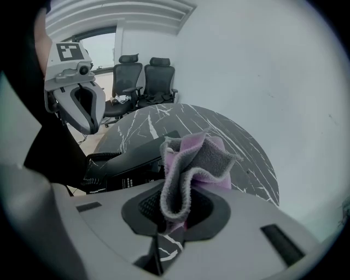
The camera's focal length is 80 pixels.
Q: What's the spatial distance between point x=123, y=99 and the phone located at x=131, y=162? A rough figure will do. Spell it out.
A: one hundred twenty-four centimetres
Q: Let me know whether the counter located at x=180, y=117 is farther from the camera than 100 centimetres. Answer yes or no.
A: no
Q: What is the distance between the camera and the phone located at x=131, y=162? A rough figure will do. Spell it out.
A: fifteen centimetres
